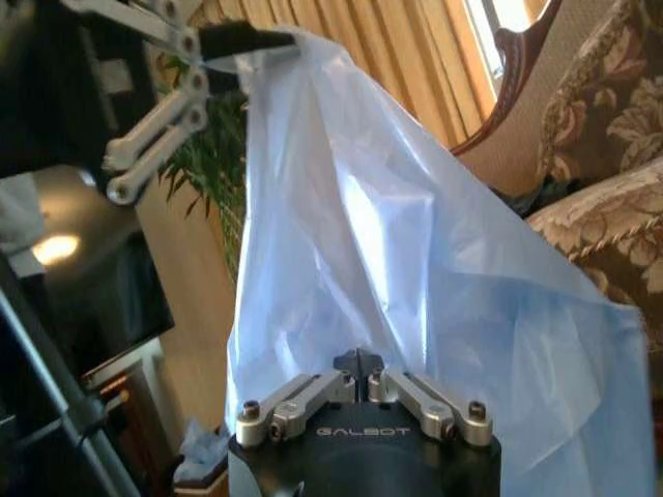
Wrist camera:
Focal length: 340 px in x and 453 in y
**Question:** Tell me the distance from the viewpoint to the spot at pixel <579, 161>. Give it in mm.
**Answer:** Roughly 1087 millimeters.

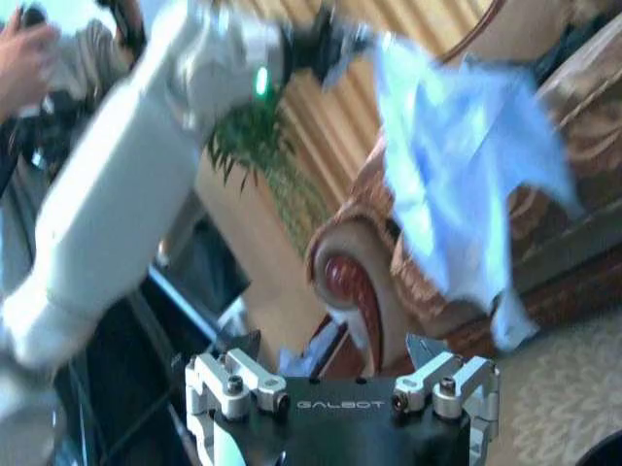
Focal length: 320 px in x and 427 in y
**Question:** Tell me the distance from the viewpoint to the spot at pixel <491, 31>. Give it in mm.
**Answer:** Roughly 1420 millimeters.

